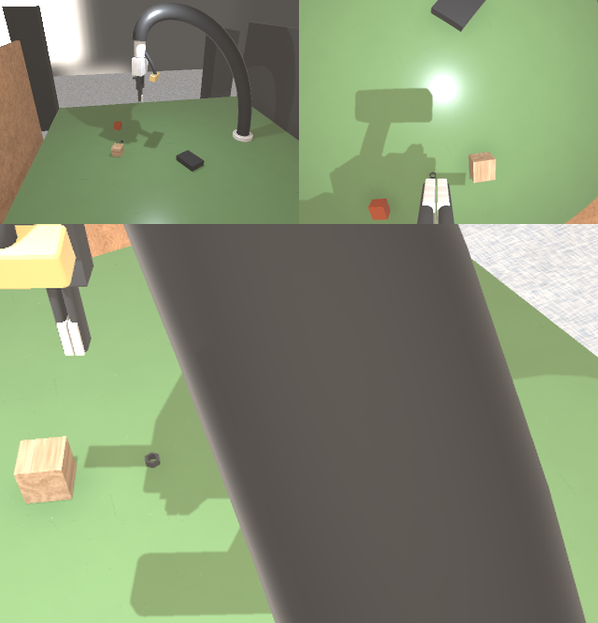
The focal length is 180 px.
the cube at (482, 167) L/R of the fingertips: right
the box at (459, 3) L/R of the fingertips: right
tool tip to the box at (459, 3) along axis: 19 centimetres
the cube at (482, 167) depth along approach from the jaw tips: 18 centimetres
